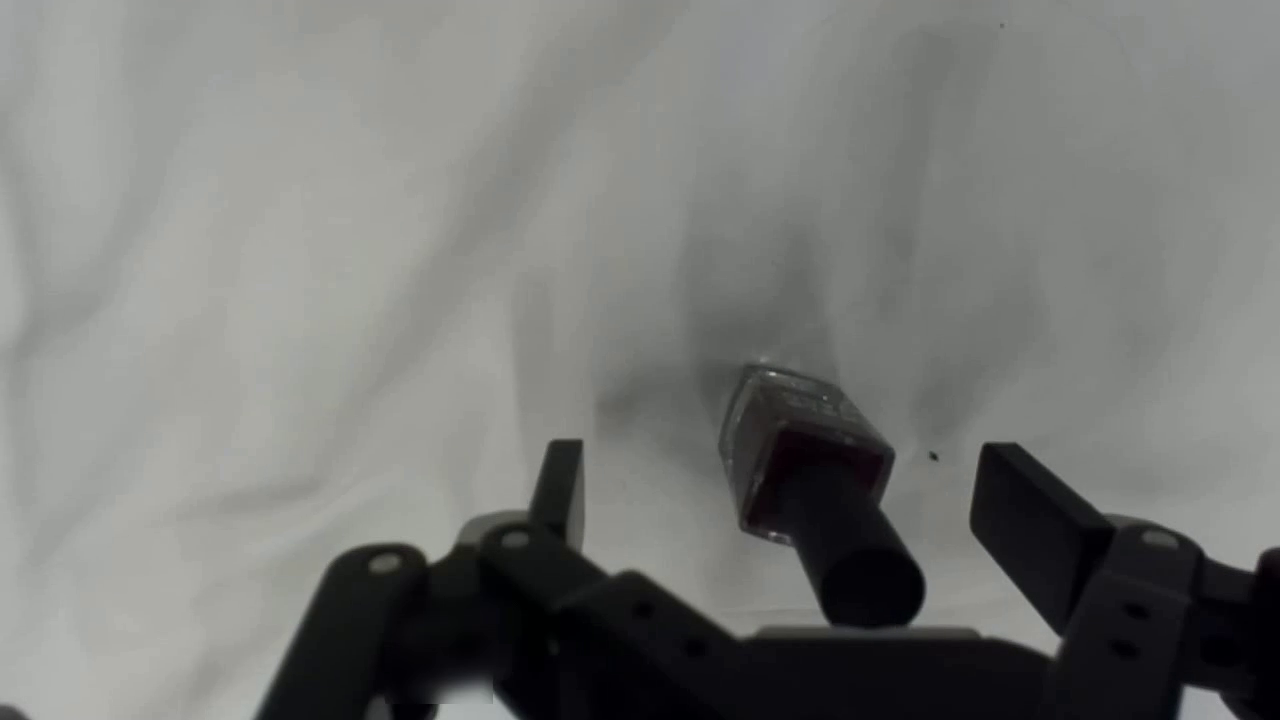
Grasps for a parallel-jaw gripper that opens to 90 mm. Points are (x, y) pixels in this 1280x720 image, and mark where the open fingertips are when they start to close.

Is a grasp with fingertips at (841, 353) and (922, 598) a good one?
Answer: Yes

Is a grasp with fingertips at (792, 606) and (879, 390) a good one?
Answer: Yes

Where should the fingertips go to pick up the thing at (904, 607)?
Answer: [[735, 546], [918, 461]]

